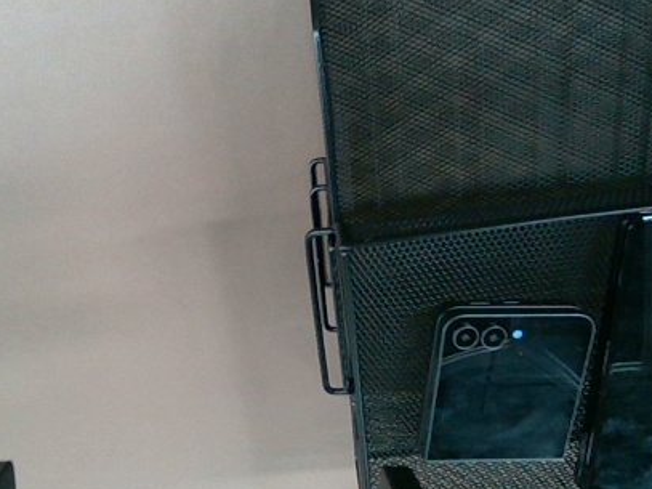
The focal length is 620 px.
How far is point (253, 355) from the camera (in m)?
0.460
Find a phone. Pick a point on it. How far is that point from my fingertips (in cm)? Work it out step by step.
Where the fingertips would meet: at (203, 481), depth ≈ 16.4 cm
Phone: at (508, 361), depth ≈ 29.3 cm
Forward = object depth - fingertip depth = 29.3 - 16.4 = 12.9 cm
Right of the fingertips ≈ 13.6 cm
Down from the fingertips ≈ -1.0 cm
Total distance = √(forward² + right² + down²) = √(12.9² + 13.6² + (-1.0)²) = 18.8 cm
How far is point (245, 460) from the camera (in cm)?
49.8
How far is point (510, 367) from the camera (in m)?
0.295
